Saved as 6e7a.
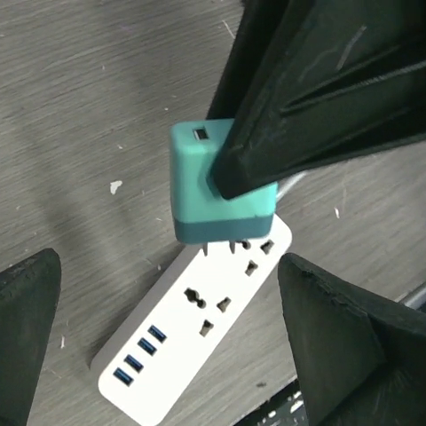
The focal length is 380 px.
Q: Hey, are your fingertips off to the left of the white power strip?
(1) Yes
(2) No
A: 2
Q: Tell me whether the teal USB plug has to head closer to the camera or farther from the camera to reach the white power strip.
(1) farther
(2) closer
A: 1
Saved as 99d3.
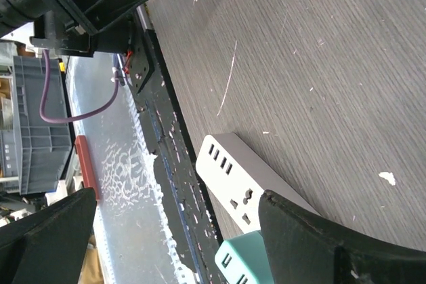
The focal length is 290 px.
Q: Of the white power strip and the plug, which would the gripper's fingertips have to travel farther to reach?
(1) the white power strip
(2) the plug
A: 1
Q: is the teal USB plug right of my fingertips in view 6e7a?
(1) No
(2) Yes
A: 2
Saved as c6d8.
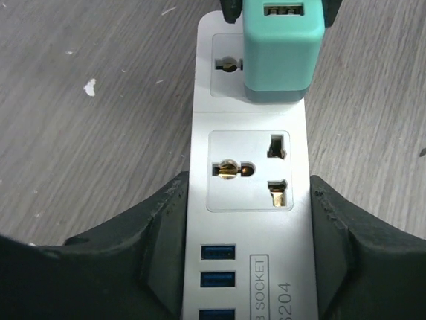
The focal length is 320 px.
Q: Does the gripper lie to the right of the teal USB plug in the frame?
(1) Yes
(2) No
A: 2
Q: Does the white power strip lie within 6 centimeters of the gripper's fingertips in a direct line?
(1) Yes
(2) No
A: 1
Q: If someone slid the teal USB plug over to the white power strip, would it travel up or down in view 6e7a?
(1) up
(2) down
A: 2
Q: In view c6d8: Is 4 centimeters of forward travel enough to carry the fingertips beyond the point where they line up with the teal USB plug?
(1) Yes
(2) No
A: 1
